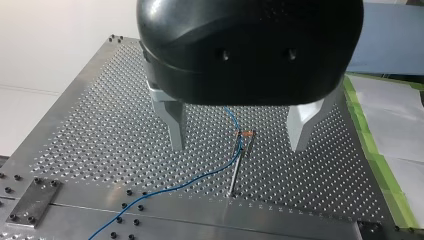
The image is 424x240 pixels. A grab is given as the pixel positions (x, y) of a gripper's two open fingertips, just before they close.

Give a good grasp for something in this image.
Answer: [[229, 170], [243, 176]]

